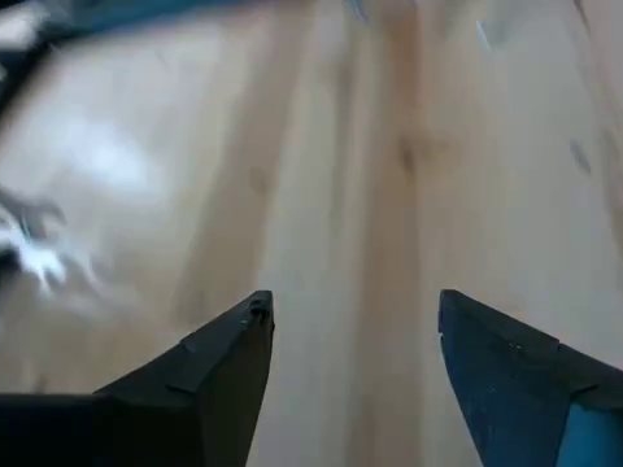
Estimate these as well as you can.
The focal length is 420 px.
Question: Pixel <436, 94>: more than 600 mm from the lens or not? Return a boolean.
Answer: False

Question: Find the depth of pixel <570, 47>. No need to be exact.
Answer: 247 mm.

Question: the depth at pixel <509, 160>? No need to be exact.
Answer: 217 mm.

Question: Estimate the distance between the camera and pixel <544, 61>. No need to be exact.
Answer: 247 mm.

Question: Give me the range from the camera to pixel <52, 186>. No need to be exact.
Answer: 337 mm.

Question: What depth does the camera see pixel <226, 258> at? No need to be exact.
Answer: 239 mm.

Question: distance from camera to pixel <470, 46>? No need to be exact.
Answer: 275 mm.

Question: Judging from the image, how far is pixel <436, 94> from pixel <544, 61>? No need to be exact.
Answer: 65 mm.

